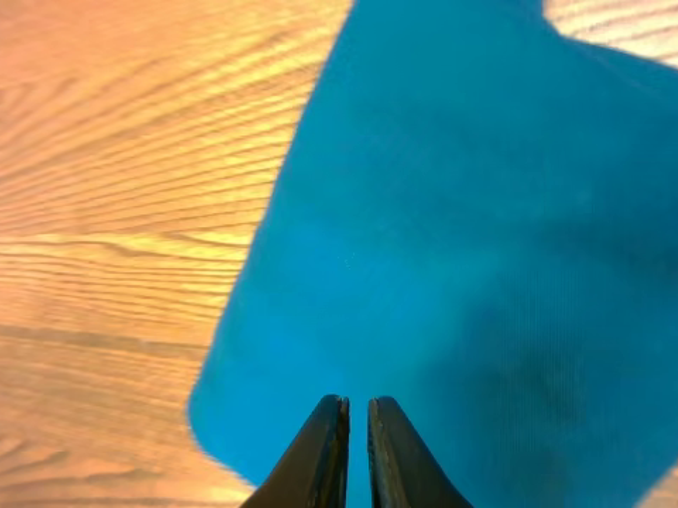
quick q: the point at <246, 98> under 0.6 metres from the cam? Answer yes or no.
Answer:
Yes.
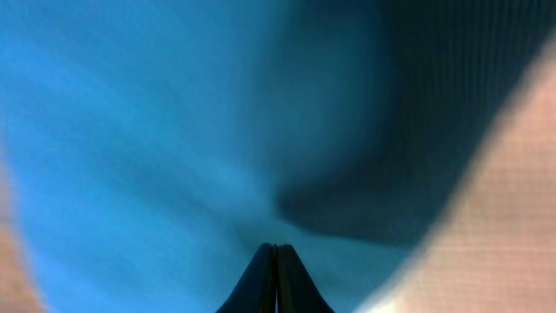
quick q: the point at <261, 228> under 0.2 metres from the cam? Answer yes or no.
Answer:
Yes.
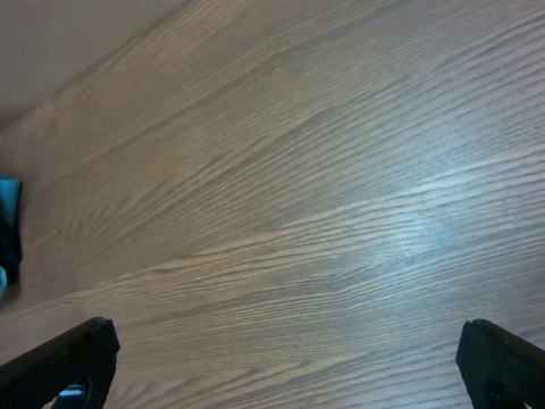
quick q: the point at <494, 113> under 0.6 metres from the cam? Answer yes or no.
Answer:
Yes.
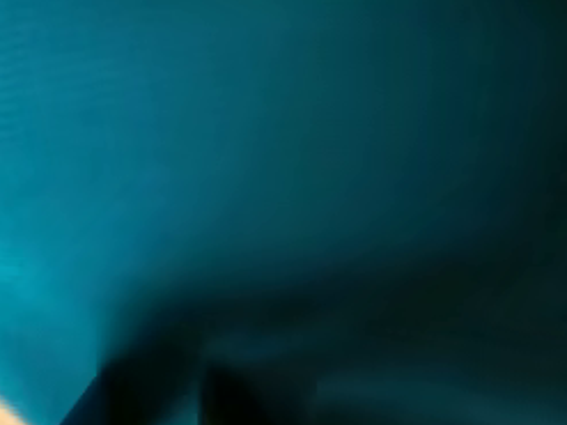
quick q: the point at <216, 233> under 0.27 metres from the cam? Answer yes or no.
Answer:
Yes.
